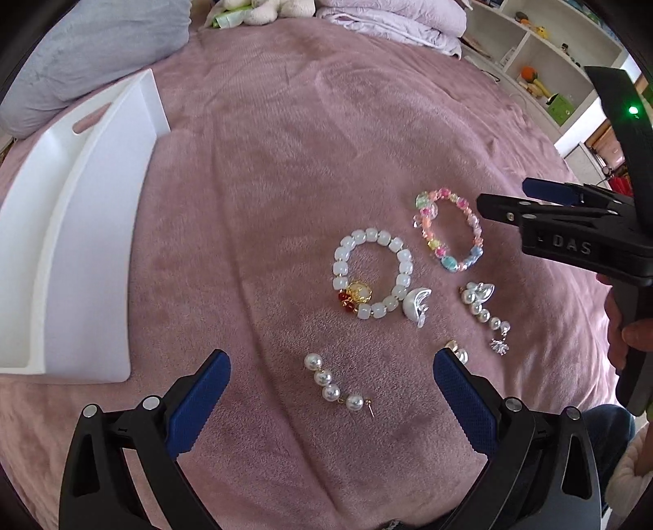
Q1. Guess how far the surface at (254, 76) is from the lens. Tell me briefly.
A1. In this image, the depth of the surface at (254, 76) is roughly 25.4 cm.

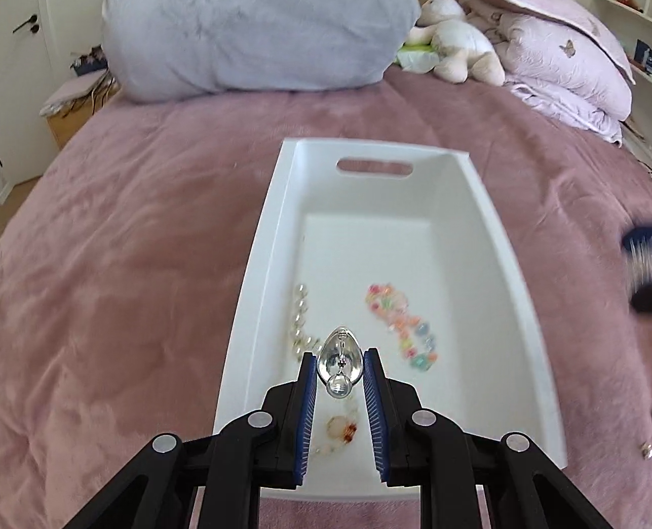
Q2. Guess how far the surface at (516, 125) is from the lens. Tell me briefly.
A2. In this image, the depth of the surface at (516, 125) is roughly 48.4 cm.

